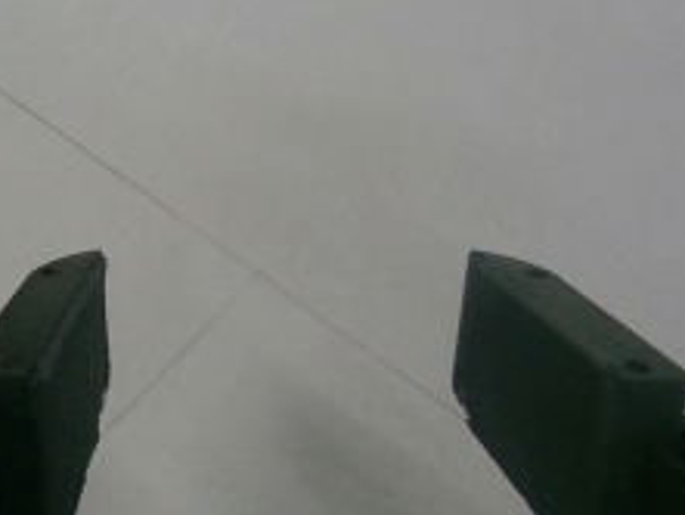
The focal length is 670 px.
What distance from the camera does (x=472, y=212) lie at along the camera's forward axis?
0.571 ft

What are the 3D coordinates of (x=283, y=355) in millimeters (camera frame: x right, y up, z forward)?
(-14, -22, 149)

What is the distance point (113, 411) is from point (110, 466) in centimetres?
1.2

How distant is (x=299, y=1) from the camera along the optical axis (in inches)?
8.29

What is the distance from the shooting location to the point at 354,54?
0.200 metres

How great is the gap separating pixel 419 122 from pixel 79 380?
0.132m

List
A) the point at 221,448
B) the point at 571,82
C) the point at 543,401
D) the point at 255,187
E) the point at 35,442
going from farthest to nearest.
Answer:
the point at 571,82
the point at 255,187
the point at 221,448
the point at 543,401
the point at 35,442

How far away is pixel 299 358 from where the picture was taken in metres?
0.149

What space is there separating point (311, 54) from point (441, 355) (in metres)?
0.097

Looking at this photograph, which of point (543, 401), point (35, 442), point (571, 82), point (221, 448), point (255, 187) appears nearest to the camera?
point (35, 442)

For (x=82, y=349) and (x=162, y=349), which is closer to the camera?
(x=82, y=349)

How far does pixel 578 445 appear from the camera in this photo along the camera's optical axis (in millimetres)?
79

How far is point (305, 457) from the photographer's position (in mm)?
138

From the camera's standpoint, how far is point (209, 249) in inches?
6.36

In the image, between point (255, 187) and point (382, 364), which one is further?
point (255, 187)

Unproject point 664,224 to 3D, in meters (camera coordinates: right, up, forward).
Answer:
(0.075, 0.008, 0.177)

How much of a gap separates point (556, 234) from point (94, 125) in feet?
0.403

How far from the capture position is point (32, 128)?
6.94 inches

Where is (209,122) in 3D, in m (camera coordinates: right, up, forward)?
(-0.037, 0.037, 0.182)

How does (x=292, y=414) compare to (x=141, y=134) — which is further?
(x=141, y=134)

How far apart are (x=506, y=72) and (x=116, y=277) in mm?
123

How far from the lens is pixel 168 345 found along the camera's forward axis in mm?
147

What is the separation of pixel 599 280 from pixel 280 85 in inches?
3.79
